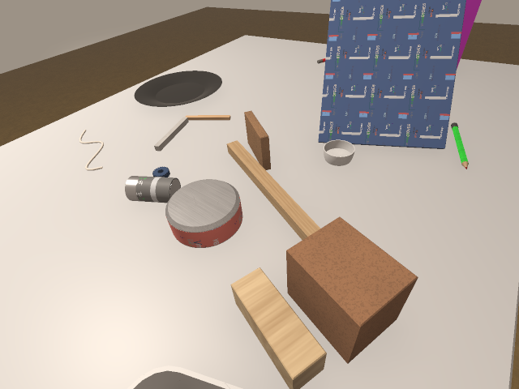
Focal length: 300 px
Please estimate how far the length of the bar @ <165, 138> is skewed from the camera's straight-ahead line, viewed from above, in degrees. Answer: Roughly 22 degrees
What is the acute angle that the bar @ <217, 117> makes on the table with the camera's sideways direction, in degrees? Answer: Roughly 8 degrees
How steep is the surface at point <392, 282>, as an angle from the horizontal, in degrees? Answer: Roughly 0 degrees
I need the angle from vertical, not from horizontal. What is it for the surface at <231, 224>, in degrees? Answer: Roughly 0 degrees
